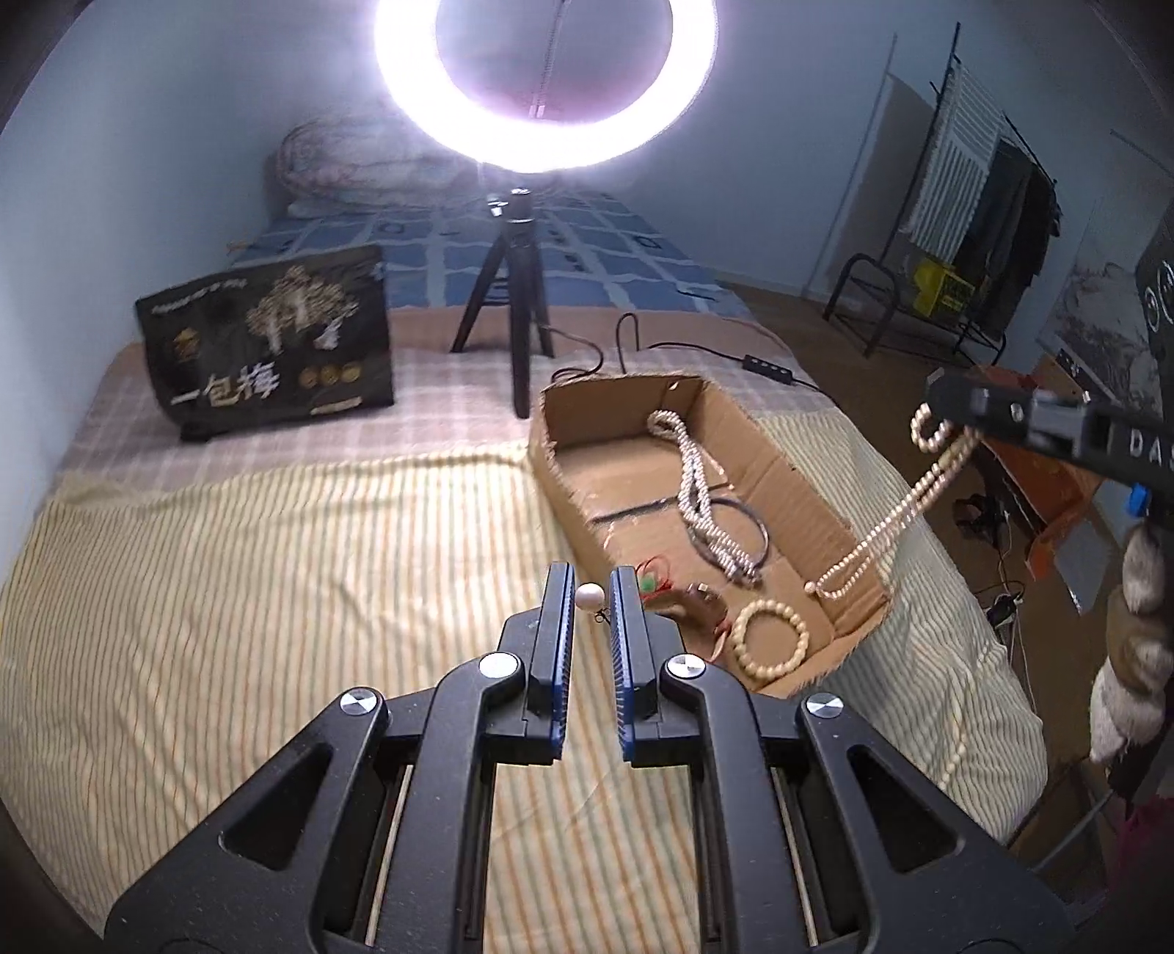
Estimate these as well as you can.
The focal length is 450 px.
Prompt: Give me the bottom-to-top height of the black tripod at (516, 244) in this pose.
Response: 17 centimetres

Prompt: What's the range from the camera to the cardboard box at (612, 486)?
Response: 35 centimetres

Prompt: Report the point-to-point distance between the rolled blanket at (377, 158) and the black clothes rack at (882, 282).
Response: 219 centimetres

